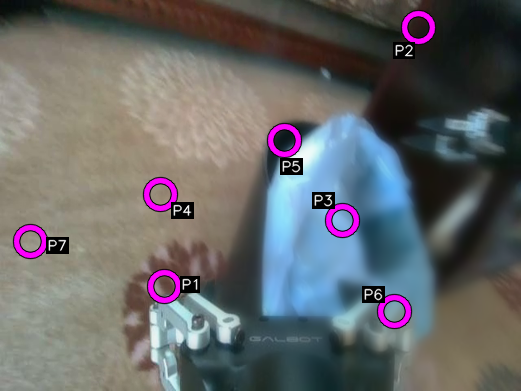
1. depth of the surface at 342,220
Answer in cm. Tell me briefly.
26.1cm, roughly.
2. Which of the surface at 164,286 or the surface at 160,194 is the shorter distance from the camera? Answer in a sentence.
The surface at 164,286 is nearer the lens.
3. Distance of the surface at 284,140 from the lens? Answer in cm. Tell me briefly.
37.4cm from the camera.
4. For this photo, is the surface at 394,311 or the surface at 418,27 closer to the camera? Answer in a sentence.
Pretty sure it's the surface at 394,311.
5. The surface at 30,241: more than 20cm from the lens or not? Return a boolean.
True
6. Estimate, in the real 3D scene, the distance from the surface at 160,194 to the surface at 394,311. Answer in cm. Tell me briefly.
Estimated: 51.5cm.
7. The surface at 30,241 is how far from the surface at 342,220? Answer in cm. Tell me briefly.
About 48.0cm, straight-line.
